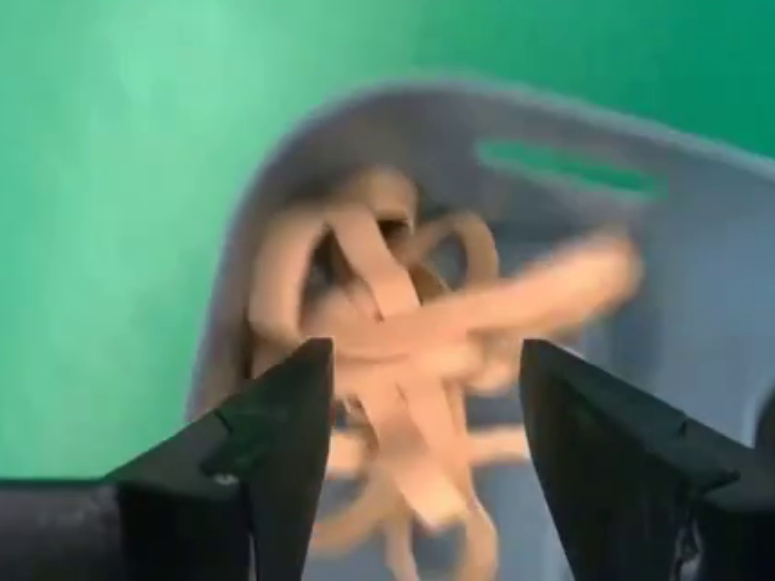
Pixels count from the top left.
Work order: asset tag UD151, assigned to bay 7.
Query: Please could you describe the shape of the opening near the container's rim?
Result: It is a long, narrow slot with rounded ends.
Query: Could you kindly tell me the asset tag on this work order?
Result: UD151
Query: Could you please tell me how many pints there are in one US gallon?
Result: There are eight US pints in one US gallon.
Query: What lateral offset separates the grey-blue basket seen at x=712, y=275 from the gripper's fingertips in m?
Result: 0.112 meters right
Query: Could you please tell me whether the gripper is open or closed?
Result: The gripper is open, with a clear gap between its two fingers.
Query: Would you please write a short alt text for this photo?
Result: A dark two-fingered gripper reaches over a grey-blue container holding a tangle of tan strips on a green surface.
